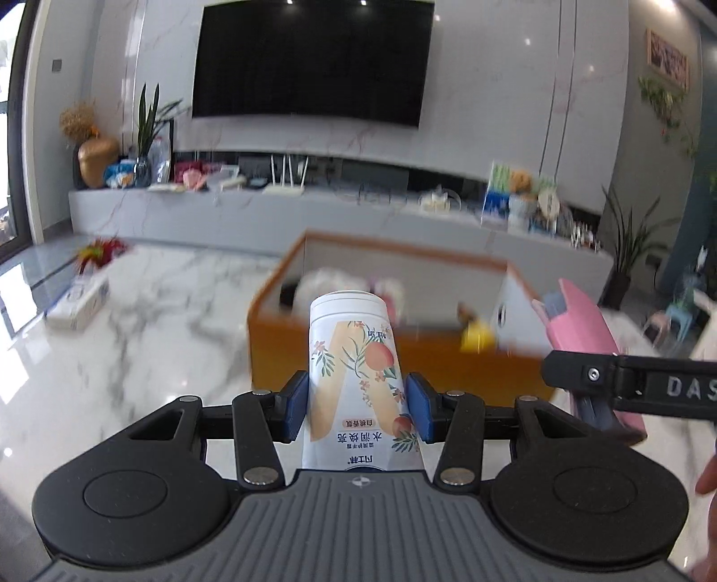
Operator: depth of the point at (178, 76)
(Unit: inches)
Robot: Along the camera's viewing axis, the point at (178, 76) is 54.8 in out.
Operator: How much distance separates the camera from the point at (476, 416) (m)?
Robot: The distance from the camera to the point at (476, 416) is 0.087 m.
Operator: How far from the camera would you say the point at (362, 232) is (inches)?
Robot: The z-distance from the camera to the point at (362, 232) is 60.4 in.
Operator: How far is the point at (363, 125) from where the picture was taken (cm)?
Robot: The point at (363, 125) sits 151.1 cm from the camera.
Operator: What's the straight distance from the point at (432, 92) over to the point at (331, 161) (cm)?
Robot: The point at (432, 92) and the point at (331, 161) sit about 62.7 cm from each other.
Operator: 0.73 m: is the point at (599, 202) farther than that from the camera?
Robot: yes
